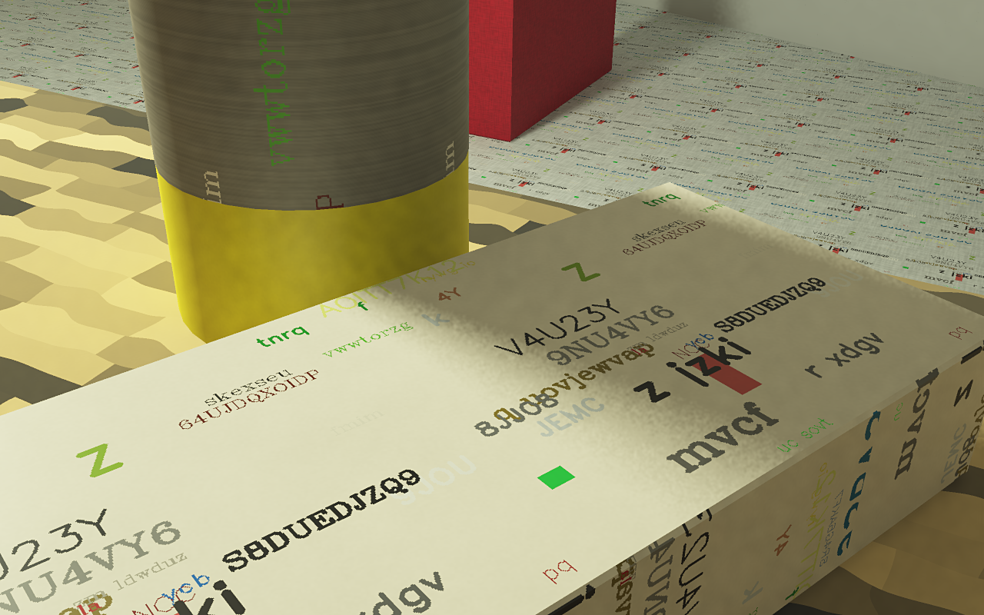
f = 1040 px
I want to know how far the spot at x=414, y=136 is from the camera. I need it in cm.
22.7 centimetres
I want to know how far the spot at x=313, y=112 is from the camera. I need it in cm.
21.3 centimetres
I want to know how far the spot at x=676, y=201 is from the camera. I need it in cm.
24.1 centimetres
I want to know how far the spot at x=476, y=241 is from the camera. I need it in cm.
30.1 centimetres
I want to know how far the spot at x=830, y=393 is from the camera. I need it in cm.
17.4 centimetres
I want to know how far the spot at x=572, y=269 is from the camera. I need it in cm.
21.1 centimetres
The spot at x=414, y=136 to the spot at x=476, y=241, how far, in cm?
7.8 centimetres
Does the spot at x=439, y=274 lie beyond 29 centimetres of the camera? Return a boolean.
False
